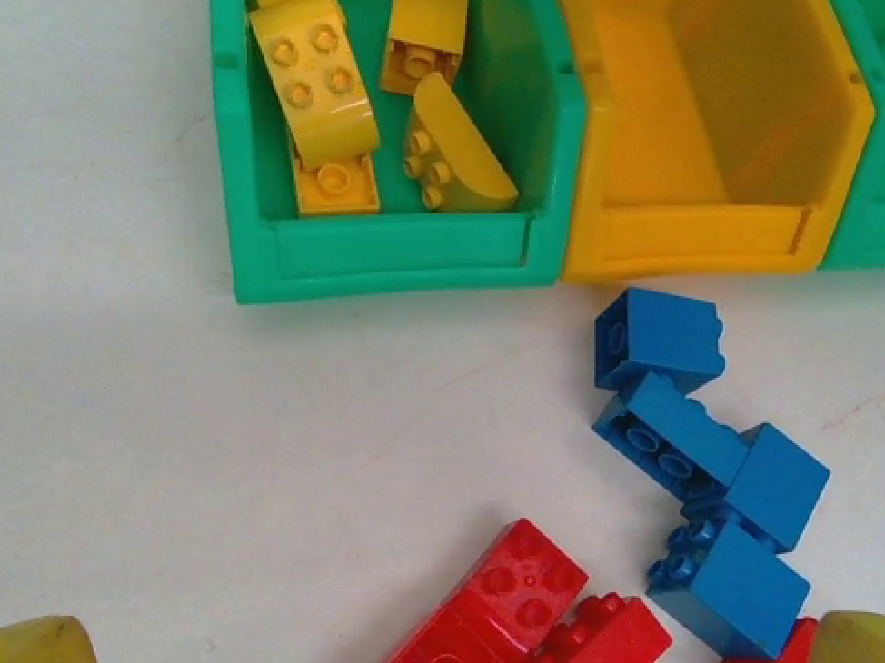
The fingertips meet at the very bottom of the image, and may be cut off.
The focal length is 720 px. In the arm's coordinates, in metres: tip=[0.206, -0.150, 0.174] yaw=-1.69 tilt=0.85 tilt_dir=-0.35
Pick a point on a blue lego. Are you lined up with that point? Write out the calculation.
Blue lego: at (649, 331)
Spot straight below the gripper: (330, 658)
Error right in the image ≈ 0.112 m
Error up in the image ≈ 0.116 m
Image right, in the arm's axes = (cos(yaw), sin(yaw)) = (cos(-1.69), sin(-1.69)) = (-0.119, -0.993)
Image up, in the arm's axes = (-sin(yaw), cos(yaw)) = (0.993, -0.119)
Move = error right × image right + error up × image up = 0.112 × (-0.119, -0.993) + 0.116 × (0.993, -0.119) = (0.102, -0.125) m
New position = tip + move = (0.206, -0.150) + (0.102, -0.125) = (0.308, -0.275) m
Distance to move = √(0.102² + (-0.125)²) = 0.161 m
Lined up (within 0.02 m)? 0.161 ≥ 0.02, so no
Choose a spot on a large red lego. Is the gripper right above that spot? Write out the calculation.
Large red lego: at (593, 658)
Spot straight below the gripper: (330, 658)
Error right in the image ≈ 0.081 m
Error up in the image ≈ 0.000 m
Image right, in the arm's axes = (cos(yaw), sin(yaw)) = (cos(-1.69), sin(-1.69)) = (-0.119, -0.993)
Image up, in the arm's axes = (-sin(yaw), cos(yaw)) = (0.993, -0.119)
Move = error right × image right + error up × image up = 0.081 × (-0.119, -0.993) + 0.000 × (0.993, -0.119) = (-0.010, -0.080) m
New position = tip + move = (0.206, -0.150) + (-0.010, -0.080) = (0.196, -0.230) m
Distance to move = √((-0.010)² + (-0.080)²) = 0.081 m
Lined up (within 0.02 m)? 0.081 ≥ 0.02, so no
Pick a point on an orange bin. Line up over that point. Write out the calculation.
Orange bin: at (731, 109)
Spot straight below the gripper: (330, 658)
Error right in the image ≈ 0.173 m
Error up in the image ≈ 0.239 m
Image right, in the arm's axes = (cos(yaw), sin(yaw)) = (cos(-1.69), sin(-1.69)) = (-0.119, -0.993)
Image up, in the arm's axes = (-sin(yaw), cos(yaw)) = (0.993, -0.119)
Move = error right × image right + error up × image up = 0.173 × (-0.119, -0.993) + 0.239 × (0.993, -0.119) = (0.217, -0.200) m
New position = tip + move = (0.206, -0.150) + (0.217, -0.200) = (0.423, -0.350) m
Distance to move = √(0.217² + (-0.200)²) = 0.295 m
Lined up already (within 0.02 m)? 0.295 ≥ 0.02, so no
